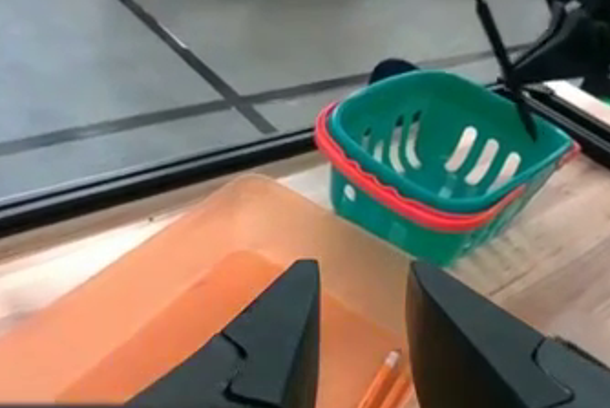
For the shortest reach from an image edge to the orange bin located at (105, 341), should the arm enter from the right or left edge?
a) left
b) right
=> a
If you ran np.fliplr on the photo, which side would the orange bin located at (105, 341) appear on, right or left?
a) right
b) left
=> a
